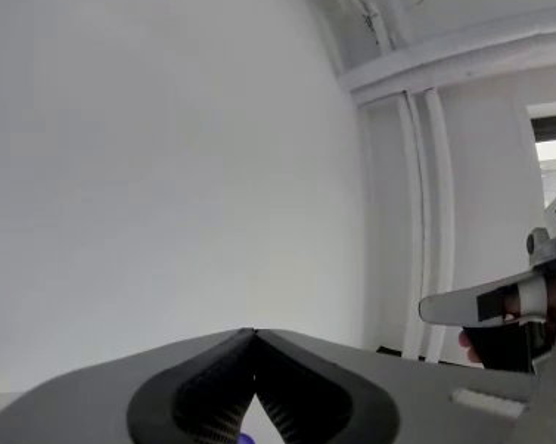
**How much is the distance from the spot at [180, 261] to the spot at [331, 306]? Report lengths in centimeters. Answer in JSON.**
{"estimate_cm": 81.6}

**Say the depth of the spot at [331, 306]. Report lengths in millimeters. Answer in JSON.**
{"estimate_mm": 1077}

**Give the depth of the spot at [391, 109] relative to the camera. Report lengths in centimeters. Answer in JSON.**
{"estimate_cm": 152.7}

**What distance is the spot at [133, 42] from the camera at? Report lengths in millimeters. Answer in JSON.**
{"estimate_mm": 434}

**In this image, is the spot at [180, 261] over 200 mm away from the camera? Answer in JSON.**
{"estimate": true}

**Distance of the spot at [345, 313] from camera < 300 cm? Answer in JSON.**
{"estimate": true}

